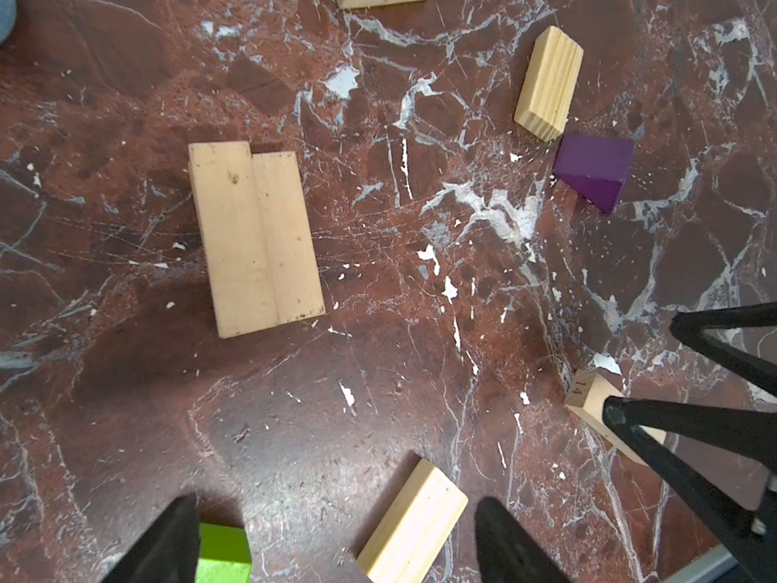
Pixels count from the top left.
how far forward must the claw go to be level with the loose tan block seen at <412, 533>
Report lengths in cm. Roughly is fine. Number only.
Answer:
7
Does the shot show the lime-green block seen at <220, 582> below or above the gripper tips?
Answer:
below
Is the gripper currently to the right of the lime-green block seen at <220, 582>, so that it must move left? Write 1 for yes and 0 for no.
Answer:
1
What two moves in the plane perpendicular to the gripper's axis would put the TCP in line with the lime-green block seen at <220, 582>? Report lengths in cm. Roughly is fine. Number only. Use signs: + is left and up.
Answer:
5, -8
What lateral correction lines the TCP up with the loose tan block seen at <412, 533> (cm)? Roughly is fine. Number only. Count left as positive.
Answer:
-4
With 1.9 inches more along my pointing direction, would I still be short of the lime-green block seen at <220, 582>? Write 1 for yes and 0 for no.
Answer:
0
